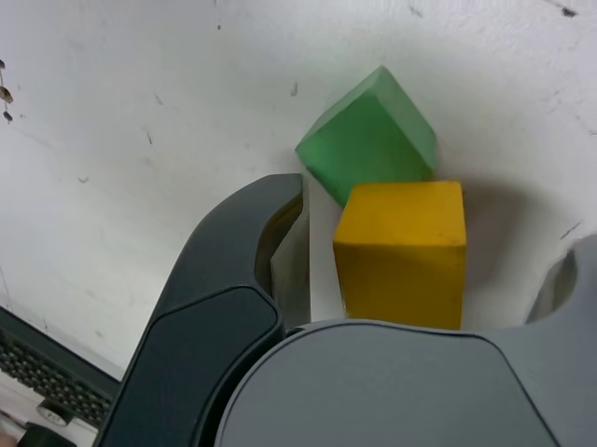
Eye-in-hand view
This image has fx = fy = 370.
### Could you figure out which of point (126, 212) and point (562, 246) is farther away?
point (126, 212)

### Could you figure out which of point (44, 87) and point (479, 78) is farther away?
point (44, 87)

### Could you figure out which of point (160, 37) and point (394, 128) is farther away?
point (160, 37)

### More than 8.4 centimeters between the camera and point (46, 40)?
yes

